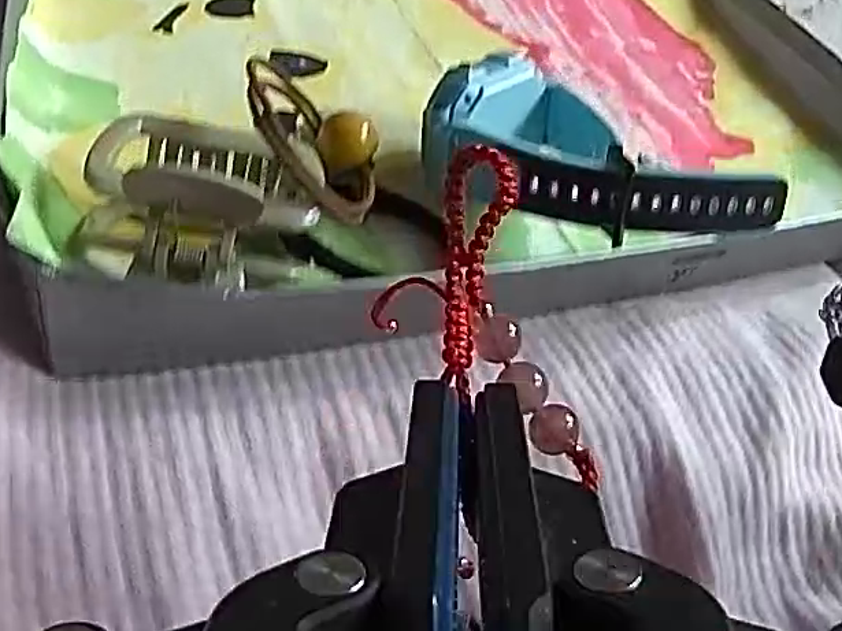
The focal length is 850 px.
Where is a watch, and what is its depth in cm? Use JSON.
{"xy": [577, 170], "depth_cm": 23.0}
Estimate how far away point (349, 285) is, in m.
0.197
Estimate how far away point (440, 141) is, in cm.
24.9
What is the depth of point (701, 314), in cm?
25.4
